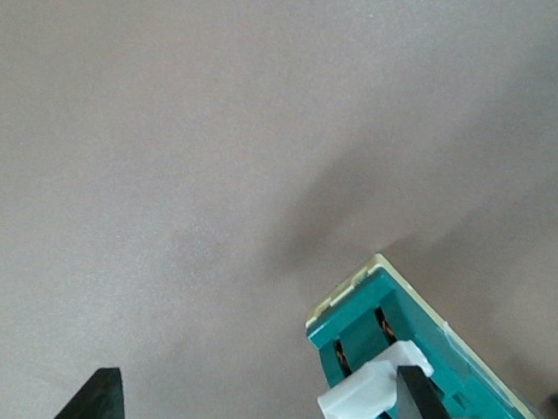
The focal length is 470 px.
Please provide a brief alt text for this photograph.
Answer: Slotted device on a plain grey surface
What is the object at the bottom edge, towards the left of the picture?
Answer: It is a dark finger of the gripper.
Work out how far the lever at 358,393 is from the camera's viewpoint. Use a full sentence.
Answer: The camera sees the lever at 358,393 at a depth of 0.160 m.
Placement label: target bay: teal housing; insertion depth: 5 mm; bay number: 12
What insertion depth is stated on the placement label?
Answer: 5 mm
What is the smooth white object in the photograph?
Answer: It appears to be a white lever or plastic tab.
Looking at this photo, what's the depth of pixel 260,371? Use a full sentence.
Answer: From the viewpoint of this photo, pixel 260,371 is 0.230 m away.
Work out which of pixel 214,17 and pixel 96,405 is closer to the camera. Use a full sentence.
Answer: Of the two, pixel 214,17 and pixel 96,405, the one nearest the camera is pixel 96,405.
